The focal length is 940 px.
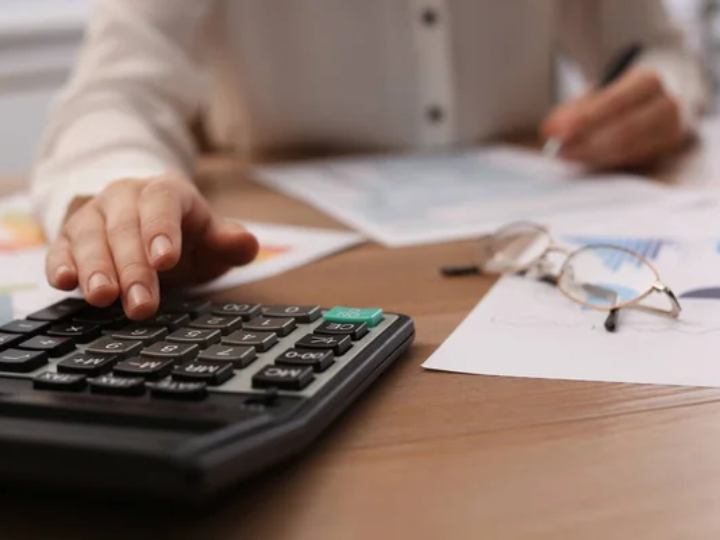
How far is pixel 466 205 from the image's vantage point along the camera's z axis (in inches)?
30.6

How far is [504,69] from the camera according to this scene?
125cm

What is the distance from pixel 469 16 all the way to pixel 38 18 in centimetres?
144

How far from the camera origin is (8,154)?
2.29 m

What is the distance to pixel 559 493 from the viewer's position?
30cm

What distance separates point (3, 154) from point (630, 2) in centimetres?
160

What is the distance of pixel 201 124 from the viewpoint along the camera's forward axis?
121 cm

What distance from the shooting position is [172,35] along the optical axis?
1013 millimetres

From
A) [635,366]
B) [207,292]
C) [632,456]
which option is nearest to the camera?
[632,456]

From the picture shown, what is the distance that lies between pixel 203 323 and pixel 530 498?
18 cm

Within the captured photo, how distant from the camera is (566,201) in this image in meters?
0.78

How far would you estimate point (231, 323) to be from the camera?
1.37 ft

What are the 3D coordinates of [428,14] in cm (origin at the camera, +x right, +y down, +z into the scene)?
(8, -31, 114)

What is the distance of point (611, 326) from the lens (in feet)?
1.50

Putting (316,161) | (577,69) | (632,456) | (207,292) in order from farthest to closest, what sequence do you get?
(577,69), (316,161), (207,292), (632,456)

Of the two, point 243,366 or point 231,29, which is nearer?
point 243,366

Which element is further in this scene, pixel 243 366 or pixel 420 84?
pixel 420 84

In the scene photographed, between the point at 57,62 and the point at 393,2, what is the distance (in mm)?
1436

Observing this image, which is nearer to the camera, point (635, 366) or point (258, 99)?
point (635, 366)

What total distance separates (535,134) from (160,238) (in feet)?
2.62

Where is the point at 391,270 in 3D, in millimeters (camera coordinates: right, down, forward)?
(20, 0, 599)

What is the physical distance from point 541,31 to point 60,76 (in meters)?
1.47

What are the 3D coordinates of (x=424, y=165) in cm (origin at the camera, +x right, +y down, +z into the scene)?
(7, -11, 98)
